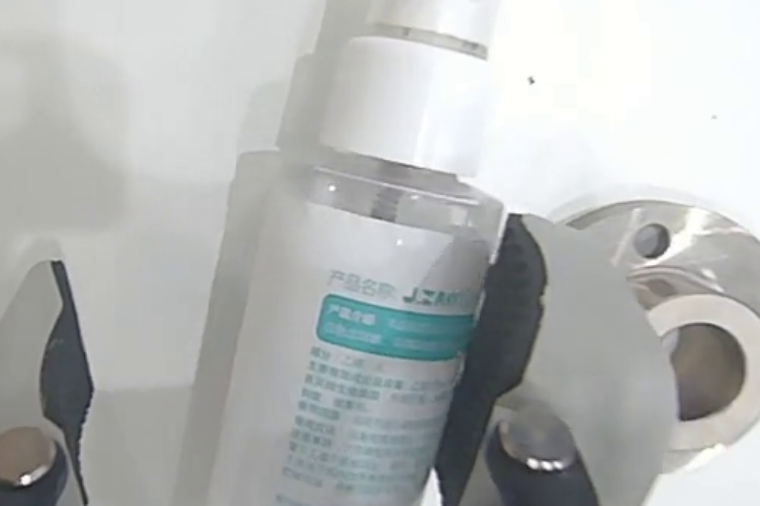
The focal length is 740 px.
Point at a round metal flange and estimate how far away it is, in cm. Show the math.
Pixel: (712, 288)
Edge pixels: (655, 200), (747, 429)
Size in pixels = sqrt((747 - 655)**2 + (429 - 200)**2) = 247 px
Real size ~ 4.9 cm
Depth = focal length * real size / size in pixels = 740 * 4.9 / 247 = 14.7 cm
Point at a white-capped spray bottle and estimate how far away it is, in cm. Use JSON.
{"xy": [373, 250], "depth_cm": 10.4}
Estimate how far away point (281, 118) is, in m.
0.143
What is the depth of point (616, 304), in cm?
9.7
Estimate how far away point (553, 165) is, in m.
0.142
